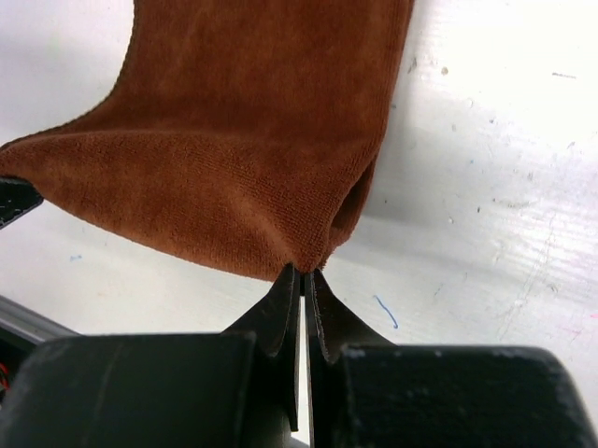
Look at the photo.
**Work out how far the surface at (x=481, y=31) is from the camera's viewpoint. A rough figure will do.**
6 in or so.

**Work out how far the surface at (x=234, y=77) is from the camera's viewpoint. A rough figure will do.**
8 in or so.

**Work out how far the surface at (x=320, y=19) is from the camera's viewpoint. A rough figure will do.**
7 in or so.

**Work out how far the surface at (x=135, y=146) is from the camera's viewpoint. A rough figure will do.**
6 in or so.

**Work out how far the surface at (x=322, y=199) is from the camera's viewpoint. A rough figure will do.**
6 in or so.

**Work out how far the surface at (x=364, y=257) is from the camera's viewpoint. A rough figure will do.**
8 in or so.

